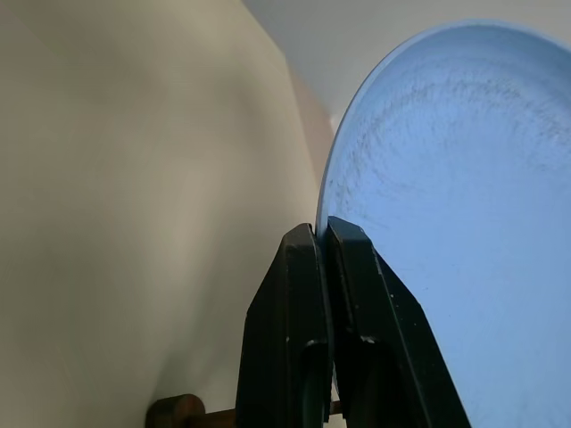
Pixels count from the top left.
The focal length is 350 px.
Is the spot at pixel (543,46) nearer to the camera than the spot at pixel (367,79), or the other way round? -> the spot at pixel (367,79)
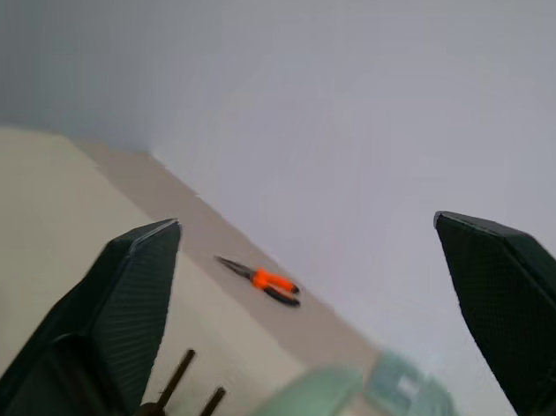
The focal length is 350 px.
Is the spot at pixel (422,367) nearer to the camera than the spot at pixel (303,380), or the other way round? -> the spot at pixel (303,380)
